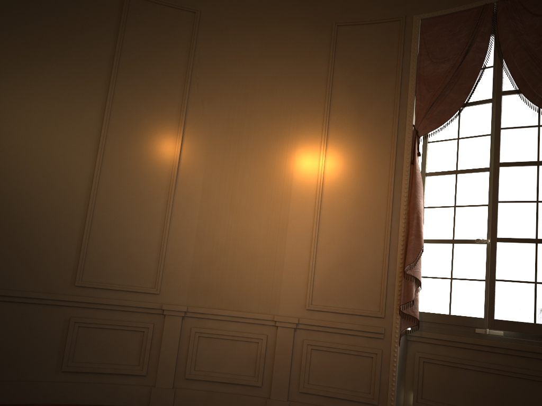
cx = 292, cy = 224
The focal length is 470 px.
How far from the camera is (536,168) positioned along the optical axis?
3.70m

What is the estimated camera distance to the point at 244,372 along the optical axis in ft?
13.7

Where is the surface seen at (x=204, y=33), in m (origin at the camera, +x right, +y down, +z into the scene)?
(-0.87, -1.90, 4.65)

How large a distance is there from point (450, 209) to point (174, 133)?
263cm

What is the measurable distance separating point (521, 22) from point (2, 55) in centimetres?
430

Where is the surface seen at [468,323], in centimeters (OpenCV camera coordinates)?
(144, 81, 383)

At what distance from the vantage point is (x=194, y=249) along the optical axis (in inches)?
170

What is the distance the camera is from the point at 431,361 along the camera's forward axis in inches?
156

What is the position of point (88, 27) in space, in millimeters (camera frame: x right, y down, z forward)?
(-1869, -1801, 4288)

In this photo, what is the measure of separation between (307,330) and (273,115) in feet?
6.78

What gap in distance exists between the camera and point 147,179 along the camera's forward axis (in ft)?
14.2

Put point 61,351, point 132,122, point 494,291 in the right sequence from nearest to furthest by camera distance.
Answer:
point 494,291 → point 61,351 → point 132,122

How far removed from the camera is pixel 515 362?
359cm

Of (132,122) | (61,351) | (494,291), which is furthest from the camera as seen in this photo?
(132,122)

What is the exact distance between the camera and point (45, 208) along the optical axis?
13.1 feet

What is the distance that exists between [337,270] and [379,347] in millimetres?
751

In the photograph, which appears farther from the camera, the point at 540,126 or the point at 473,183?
the point at 473,183

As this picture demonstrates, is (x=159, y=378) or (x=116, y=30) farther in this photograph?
(x=116, y=30)

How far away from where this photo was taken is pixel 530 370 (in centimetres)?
350

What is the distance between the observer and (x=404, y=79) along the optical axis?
4312mm

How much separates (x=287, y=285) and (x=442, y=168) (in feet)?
5.76

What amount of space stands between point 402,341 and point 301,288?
983 mm
